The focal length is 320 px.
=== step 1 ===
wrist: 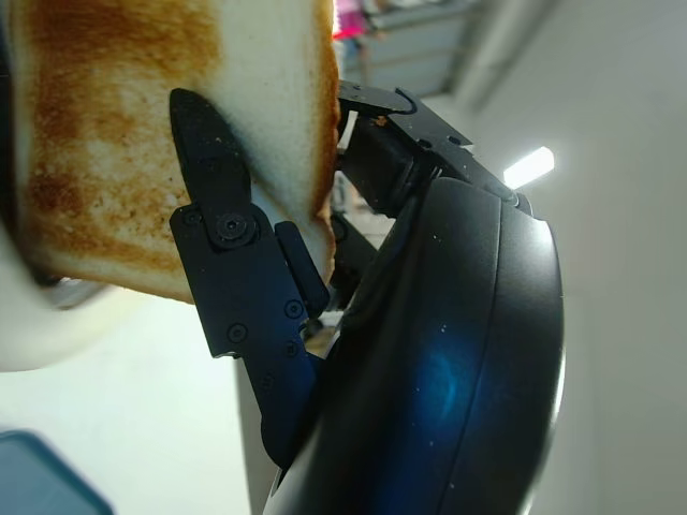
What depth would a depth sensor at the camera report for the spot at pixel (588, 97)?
2.88 metres
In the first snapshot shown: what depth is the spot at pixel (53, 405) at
0.25 metres
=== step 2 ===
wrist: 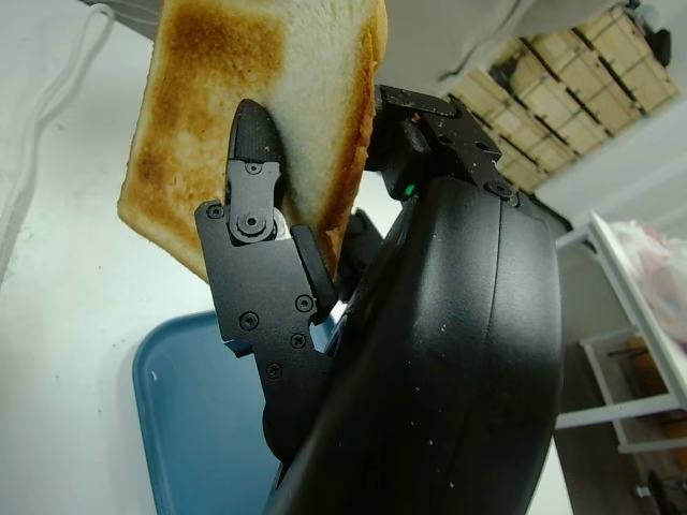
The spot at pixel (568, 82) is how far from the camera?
2.28 metres
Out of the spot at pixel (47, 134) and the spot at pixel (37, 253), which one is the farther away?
the spot at pixel (47, 134)
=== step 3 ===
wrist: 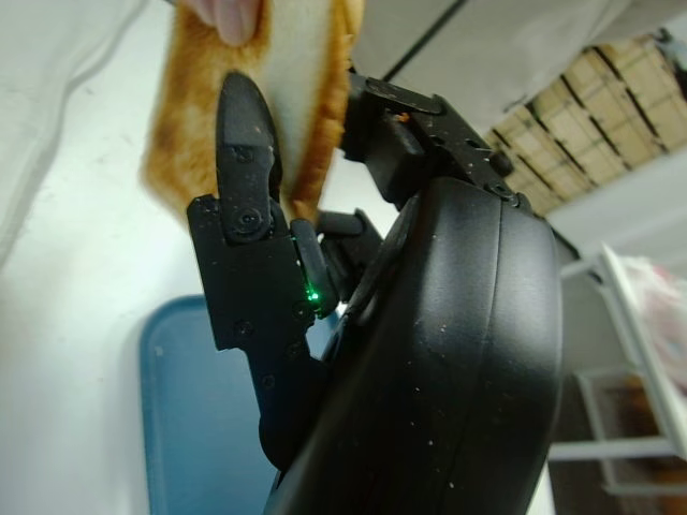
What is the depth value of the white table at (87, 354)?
0.19 metres
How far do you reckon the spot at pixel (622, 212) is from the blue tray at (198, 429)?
3.60 metres
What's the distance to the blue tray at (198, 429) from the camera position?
0.21 metres
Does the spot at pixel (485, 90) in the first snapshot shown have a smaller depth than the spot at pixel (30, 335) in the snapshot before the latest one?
no
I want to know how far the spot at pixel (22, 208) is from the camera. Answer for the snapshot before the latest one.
0.23 metres
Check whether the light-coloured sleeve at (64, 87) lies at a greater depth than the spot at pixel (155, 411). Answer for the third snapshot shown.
yes
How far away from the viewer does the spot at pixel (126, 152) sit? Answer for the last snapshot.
0.27 metres
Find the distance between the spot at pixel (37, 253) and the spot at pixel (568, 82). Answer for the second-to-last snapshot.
3.05 metres
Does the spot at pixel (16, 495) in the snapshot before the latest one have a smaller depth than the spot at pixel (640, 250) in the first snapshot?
yes
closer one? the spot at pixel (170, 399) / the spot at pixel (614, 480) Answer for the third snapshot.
the spot at pixel (170, 399)
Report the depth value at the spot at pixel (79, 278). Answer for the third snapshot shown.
0.21 metres
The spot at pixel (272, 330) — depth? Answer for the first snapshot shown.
0.07 metres
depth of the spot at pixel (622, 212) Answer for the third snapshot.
2.71 metres
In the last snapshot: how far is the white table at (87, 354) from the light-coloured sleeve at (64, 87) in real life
0.22 metres
